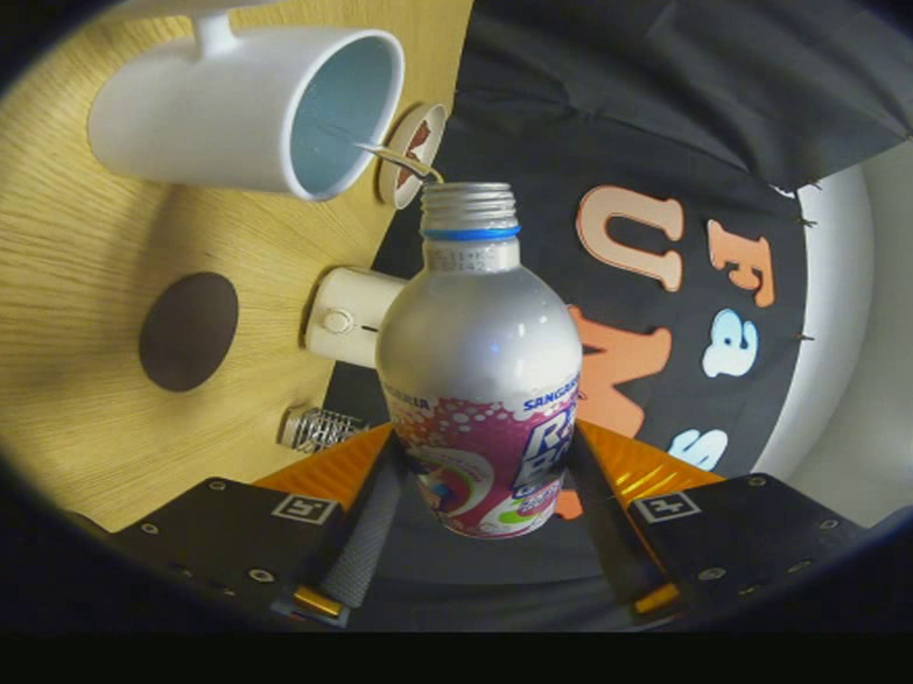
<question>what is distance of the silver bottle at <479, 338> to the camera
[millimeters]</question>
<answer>~96 mm</answer>
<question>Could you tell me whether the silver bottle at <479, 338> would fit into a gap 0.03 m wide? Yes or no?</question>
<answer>no</answer>
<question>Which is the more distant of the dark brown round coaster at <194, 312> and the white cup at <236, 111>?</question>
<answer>the dark brown round coaster</answer>
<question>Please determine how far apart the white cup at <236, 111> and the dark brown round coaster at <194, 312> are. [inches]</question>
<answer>~7.1 in</answer>
